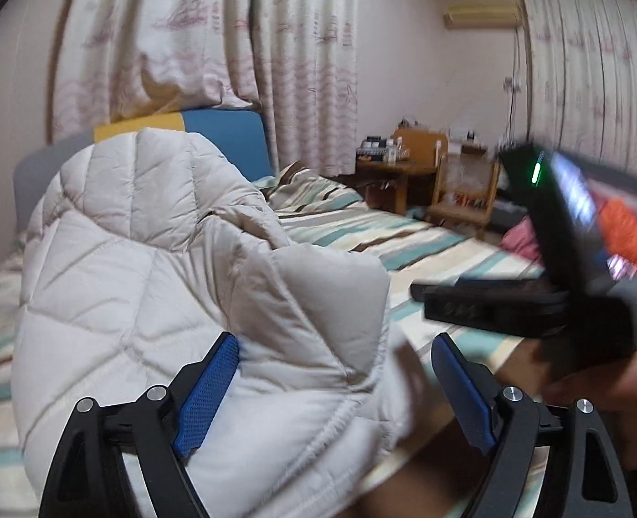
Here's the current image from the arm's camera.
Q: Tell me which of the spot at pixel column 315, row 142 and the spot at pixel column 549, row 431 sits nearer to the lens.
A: spot at pixel column 549, row 431
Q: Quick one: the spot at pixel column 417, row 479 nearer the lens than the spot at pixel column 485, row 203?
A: yep
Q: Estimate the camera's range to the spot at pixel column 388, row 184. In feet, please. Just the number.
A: 5.6
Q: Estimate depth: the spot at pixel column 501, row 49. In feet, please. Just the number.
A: 5.5
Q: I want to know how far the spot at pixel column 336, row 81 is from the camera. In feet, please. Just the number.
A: 4.6
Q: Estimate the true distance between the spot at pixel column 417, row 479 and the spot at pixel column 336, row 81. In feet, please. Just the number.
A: 5.6
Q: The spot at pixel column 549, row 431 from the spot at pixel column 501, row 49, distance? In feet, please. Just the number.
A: 10.0
